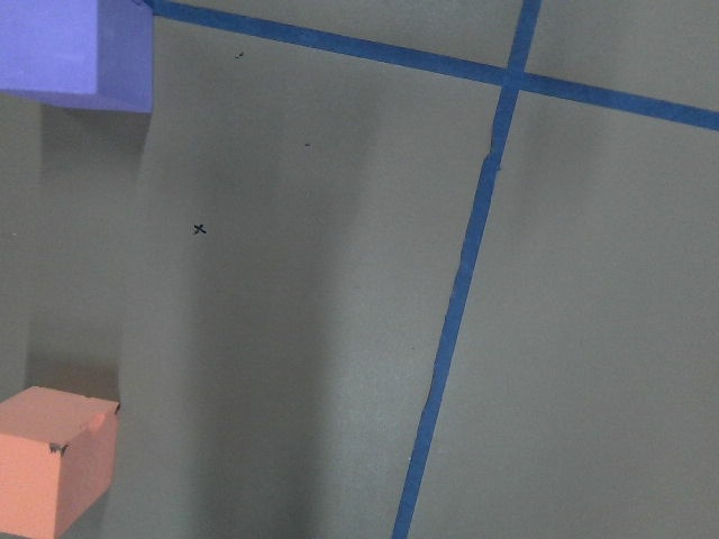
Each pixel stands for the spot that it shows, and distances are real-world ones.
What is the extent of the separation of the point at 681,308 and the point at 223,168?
28.7cm

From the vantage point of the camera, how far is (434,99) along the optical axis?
302 mm

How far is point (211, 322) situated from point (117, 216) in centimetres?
8.8

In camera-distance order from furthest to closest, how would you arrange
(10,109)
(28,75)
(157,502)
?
(157,502) > (10,109) > (28,75)

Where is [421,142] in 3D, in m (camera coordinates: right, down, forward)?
(0.036, -0.074, 0.305)

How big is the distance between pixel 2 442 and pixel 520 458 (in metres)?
0.300

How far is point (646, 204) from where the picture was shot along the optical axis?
0.993 feet

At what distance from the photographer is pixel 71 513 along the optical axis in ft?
0.984

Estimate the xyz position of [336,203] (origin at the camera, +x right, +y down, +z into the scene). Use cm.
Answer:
(-1.5, -3.9, 31.3)

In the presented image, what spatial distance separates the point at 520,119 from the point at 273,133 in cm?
14.5

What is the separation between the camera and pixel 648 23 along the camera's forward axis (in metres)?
0.289

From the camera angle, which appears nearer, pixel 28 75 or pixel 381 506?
pixel 28 75

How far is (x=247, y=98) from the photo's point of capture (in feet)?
1.010

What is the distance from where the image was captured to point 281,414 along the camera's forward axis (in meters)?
0.334

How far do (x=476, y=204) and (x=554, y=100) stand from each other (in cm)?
7.3

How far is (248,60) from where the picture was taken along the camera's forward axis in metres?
0.305

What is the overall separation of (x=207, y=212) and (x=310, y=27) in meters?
0.125

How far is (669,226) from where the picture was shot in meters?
0.303

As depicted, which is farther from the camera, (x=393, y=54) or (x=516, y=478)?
(x=516, y=478)

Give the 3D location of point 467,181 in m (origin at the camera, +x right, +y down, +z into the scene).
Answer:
(0.063, -0.051, 0.307)

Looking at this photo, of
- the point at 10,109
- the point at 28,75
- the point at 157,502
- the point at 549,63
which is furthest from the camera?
the point at 157,502

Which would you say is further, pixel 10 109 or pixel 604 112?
pixel 10 109

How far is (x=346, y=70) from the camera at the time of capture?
30.2 centimetres
